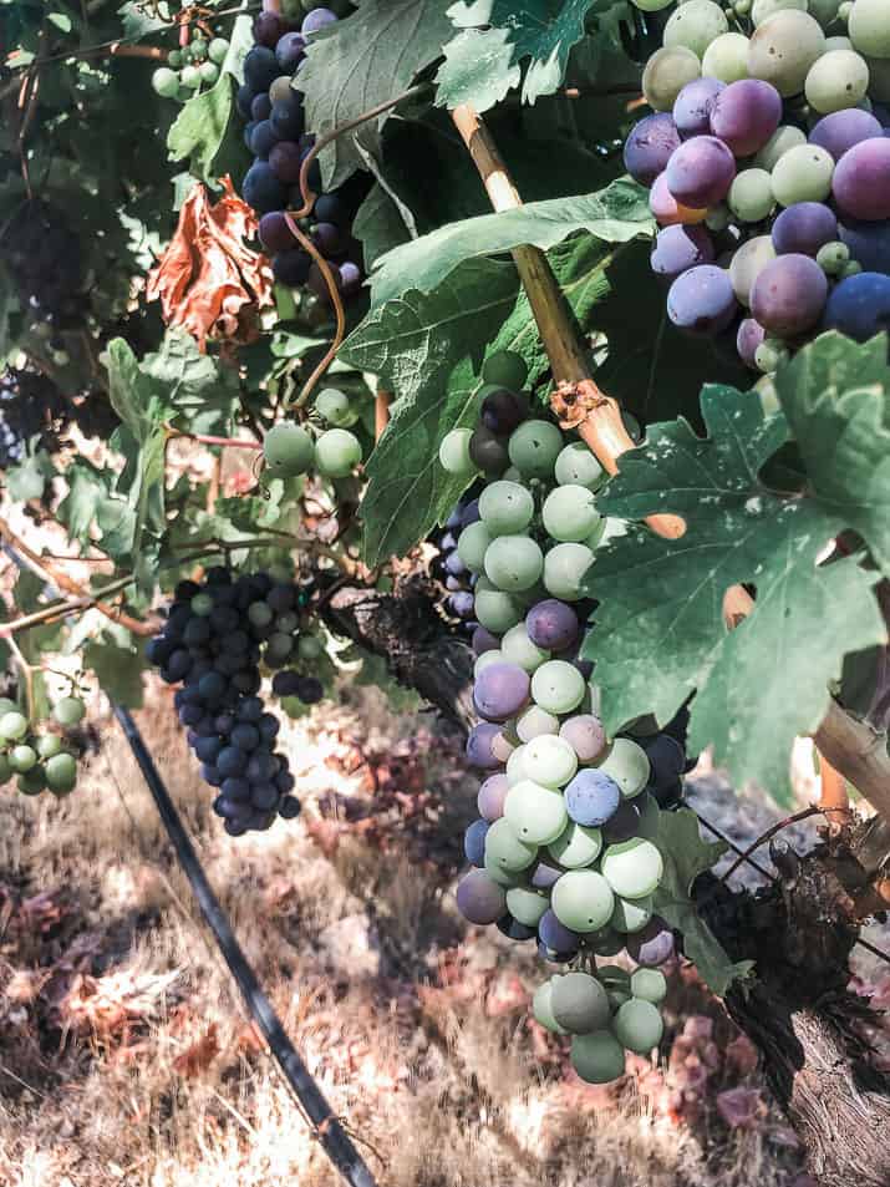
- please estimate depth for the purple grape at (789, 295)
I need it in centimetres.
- 30.6 centimetres.
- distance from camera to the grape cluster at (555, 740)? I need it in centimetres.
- 36.5 centimetres.
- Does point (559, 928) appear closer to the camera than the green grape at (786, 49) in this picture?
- Nope.
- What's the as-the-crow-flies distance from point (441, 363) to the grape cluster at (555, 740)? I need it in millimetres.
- 94 millimetres.
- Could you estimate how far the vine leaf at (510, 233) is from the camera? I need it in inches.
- 13.2 inches.
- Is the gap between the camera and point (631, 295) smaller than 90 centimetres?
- Yep.
